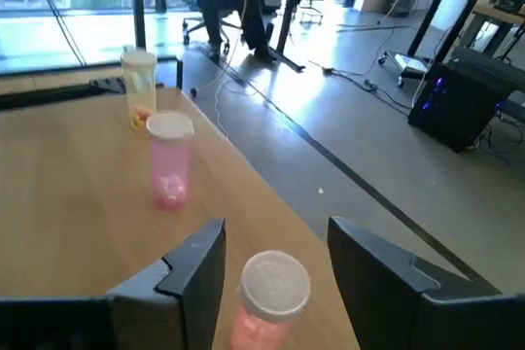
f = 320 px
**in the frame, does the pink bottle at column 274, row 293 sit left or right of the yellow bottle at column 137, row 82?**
Right

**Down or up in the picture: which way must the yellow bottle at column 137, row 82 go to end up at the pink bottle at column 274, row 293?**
Down

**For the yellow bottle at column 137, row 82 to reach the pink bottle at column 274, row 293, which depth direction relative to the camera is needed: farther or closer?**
Closer

